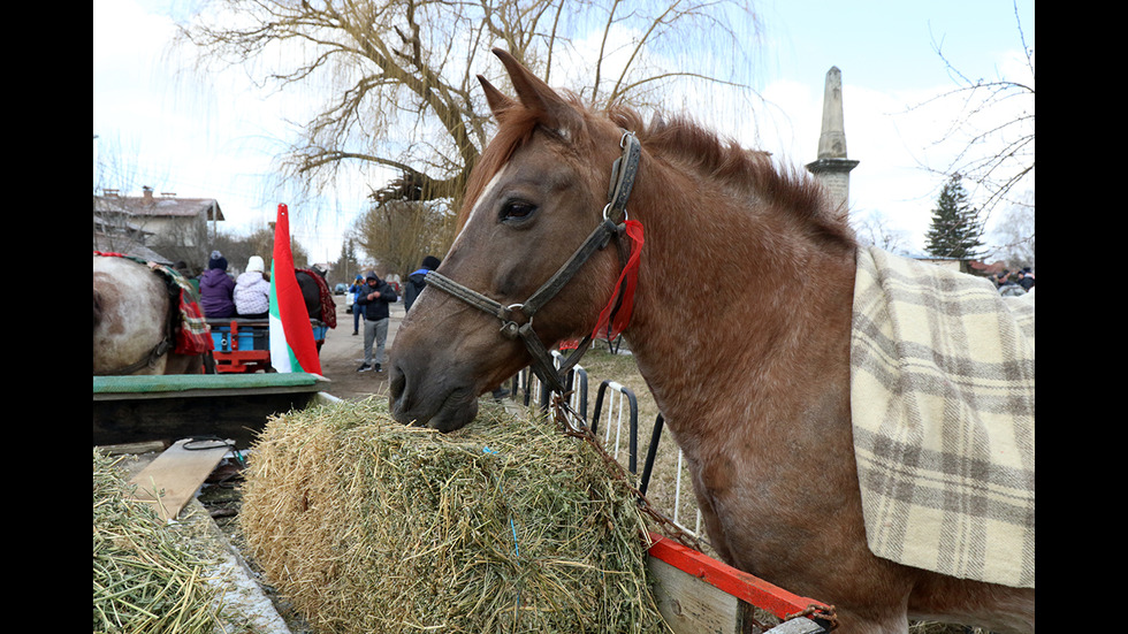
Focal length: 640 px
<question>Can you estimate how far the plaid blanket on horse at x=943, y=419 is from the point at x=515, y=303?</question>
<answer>3.3 ft</answer>
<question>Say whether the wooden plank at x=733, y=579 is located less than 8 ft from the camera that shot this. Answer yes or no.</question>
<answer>Yes</answer>
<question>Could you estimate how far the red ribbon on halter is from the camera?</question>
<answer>5.3 ft</answer>
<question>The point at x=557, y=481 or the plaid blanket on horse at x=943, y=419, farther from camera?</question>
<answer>The point at x=557, y=481</answer>
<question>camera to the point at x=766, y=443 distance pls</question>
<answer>4.9 ft</answer>
